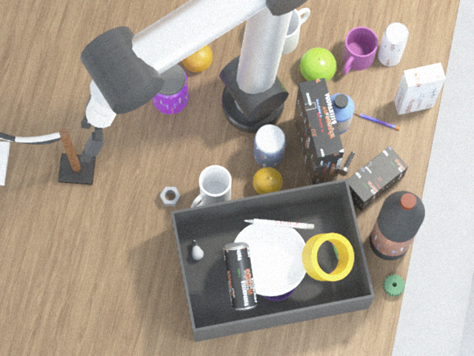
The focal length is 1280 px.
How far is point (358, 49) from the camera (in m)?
2.92
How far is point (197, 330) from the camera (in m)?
2.60
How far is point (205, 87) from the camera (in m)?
2.89
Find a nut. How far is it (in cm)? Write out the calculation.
Position in the image: (170, 190)
Opposite edges: (160, 196), (180, 196)
Apparent size = 180 - 160 = 20 px
Actual size ≈ 4.4 cm
Distance = focal length * actual size / apparent size = 1280 * 4.4 / 20 = 281.6 cm
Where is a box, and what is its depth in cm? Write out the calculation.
Position in the image: (376, 178)
Opposite edges: (351, 197), (400, 158)
Apparent size = sqrt((400 - 351)^2 + (197 - 158)^2) = 63 px
Actual size ≈ 13.5 cm
Distance = focal length * actual size / apparent size = 1280 * 13.5 / 63 = 274.3 cm
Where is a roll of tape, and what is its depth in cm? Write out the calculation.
Position in the image: (343, 255)
Opposite edges: (301, 257), (353, 257)
Apparent size = 353 - 301 = 52 px
Actual size ≈ 10.9 cm
Distance = focal length * actual size / apparent size = 1280 * 10.9 / 52 = 268.3 cm
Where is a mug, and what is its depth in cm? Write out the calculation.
Position in the image: (213, 186)
Opposite edges: (211, 166), (211, 203)
Apparent size = 203 - 166 = 37 px
Actual size ≈ 8.0 cm
Distance = focal length * actual size / apparent size = 1280 * 8.0 / 37 = 276.8 cm
